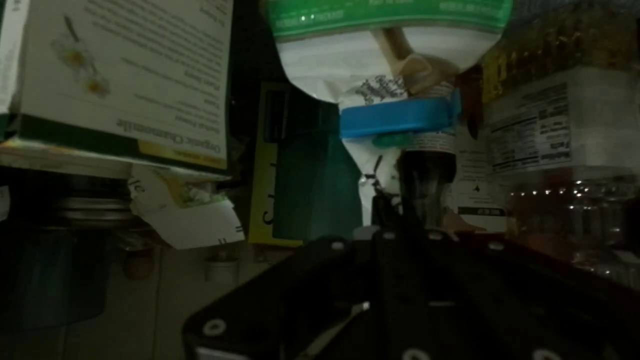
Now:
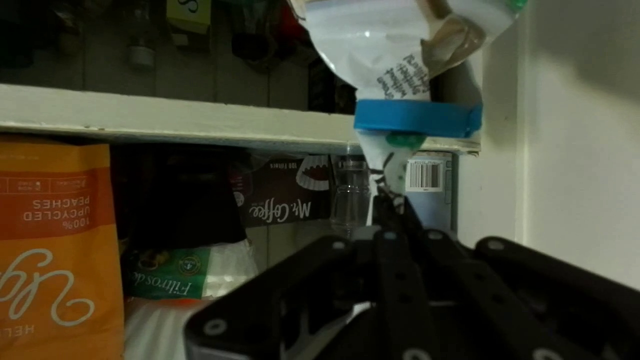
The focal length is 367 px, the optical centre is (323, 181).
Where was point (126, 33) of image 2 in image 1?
hidden
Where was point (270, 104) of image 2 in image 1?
hidden
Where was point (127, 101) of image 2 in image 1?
out of view
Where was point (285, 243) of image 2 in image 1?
out of view
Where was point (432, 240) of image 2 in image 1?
on the gripper
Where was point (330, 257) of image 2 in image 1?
on the gripper
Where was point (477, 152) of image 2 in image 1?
out of view
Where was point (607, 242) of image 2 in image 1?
out of view
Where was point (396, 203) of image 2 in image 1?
on the gripper
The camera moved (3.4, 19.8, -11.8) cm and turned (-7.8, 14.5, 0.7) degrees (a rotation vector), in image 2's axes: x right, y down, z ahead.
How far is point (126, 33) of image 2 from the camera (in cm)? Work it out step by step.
Match in image 1: hidden, so can't triangulate
Depth by eye: about 45.5 cm
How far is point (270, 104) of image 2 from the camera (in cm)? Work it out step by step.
Match in image 1: hidden, so can't triangulate
Depth by eye: about 54.9 cm
